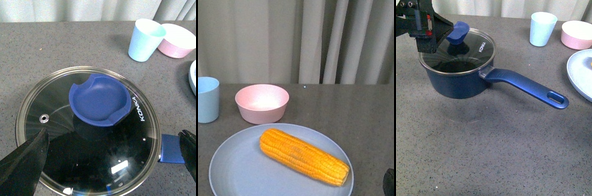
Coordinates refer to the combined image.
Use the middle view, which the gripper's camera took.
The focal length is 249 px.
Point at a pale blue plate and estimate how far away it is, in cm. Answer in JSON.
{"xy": [248, 189], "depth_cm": 38.6}
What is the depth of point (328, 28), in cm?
63.2
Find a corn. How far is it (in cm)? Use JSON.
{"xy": [304, 156], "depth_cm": 38.8}
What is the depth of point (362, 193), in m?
0.381
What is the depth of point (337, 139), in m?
0.501
